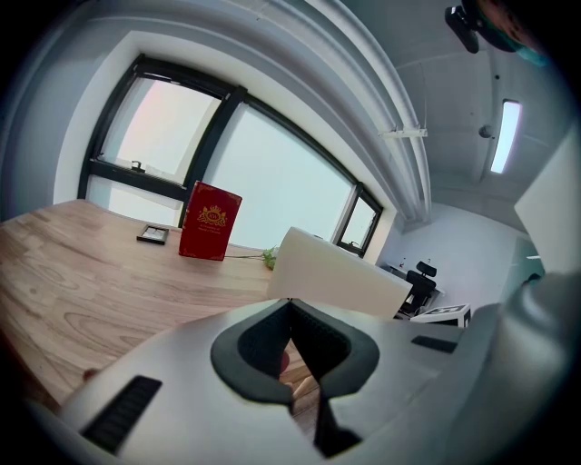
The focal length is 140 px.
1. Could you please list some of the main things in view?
A wooden surface, a red booklet-like item, windows, a ceiling light, a black chair and gripper jaws.
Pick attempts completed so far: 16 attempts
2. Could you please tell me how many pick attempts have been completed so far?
So far, 16 attempts have been completed.
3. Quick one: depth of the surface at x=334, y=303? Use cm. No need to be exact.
26 cm
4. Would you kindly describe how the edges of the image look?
The corners of the image are dark, and the view is curved as if through a wide-angle lens.
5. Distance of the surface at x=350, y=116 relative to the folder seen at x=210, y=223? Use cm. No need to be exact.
140 cm
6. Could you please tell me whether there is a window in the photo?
Yes, there is a window in the photo.
